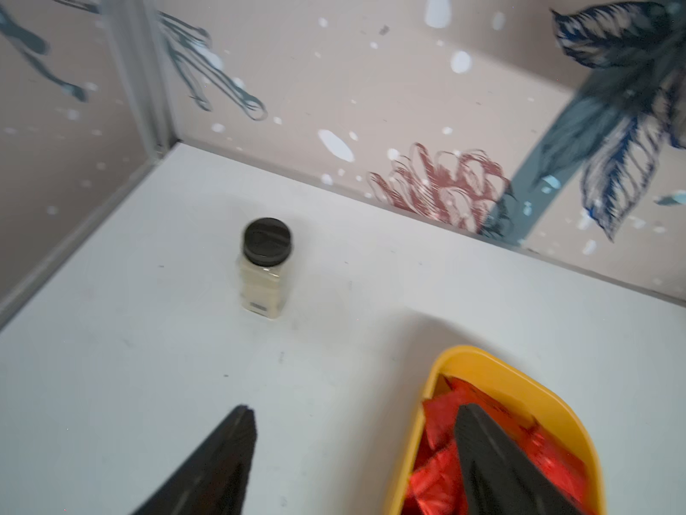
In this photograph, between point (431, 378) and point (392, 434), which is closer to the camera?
point (431, 378)

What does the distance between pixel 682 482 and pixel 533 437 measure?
0.247 m

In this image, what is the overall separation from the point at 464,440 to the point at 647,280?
69.5 centimetres

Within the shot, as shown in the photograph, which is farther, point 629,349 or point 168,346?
point 629,349

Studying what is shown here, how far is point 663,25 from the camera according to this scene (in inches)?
11.37

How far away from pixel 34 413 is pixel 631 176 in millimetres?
735

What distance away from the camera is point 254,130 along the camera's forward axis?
45.8cm

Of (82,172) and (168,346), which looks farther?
(82,172)

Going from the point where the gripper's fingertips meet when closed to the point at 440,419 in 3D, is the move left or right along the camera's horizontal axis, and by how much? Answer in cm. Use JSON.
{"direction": "right", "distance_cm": 7.6}

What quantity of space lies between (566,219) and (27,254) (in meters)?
0.741

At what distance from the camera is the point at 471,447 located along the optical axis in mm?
83

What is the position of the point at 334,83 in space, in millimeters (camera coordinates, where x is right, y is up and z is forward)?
(-10, 223, 391)

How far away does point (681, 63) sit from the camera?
1.011 feet

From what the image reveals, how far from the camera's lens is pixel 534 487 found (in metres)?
0.060

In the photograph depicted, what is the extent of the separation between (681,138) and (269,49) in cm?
56.3

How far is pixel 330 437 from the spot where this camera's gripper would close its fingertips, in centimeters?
20.6

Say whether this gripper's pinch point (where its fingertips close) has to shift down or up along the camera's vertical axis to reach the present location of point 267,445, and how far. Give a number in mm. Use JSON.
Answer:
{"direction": "down", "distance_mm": 105}

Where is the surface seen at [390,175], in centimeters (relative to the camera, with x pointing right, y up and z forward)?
(7.9, 12.8, 47.2)

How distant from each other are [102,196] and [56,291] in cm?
15.9

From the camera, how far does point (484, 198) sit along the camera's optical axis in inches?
18.60

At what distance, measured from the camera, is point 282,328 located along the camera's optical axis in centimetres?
32.1

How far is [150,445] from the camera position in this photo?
0.247 m

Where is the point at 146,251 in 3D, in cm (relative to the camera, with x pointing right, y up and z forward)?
(-22.2, 0.7, 34.0)

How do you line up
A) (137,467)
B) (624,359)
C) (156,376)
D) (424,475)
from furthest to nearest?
(624,359), (156,376), (137,467), (424,475)

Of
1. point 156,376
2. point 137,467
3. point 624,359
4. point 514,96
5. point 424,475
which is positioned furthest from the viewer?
point 624,359

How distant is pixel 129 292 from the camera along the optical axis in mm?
311

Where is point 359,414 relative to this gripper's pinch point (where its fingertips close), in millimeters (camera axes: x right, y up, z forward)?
(11, -96, 191)
